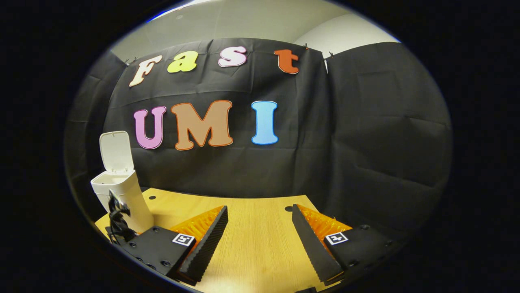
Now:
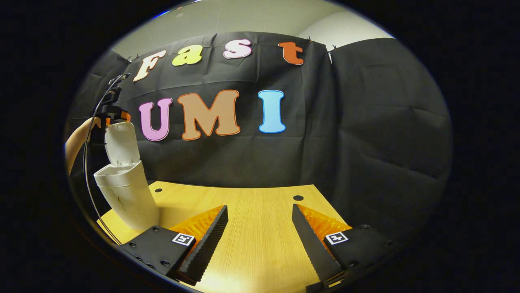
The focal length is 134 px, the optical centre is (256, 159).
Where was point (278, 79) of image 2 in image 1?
[272, 89]
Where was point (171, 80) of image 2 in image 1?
[165, 88]
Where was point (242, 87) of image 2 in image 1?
[236, 97]
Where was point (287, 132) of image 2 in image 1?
[279, 143]
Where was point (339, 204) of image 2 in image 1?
[331, 214]
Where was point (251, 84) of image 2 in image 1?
[244, 94]
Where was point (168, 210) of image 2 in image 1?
[162, 217]
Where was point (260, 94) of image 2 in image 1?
[253, 105]
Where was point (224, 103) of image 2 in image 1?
[217, 114]
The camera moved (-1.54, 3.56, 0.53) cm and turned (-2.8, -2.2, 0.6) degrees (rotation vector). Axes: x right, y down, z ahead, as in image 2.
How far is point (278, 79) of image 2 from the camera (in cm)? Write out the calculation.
Same point in image 1: (272, 89)
Lens distortion: too large to triangulate
Depth ≈ 67.3 cm
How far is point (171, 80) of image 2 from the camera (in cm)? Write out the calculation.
Same point in image 1: (165, 88)
Lens distortion: too large to triangulate
Depth ≈ 61.2 cm
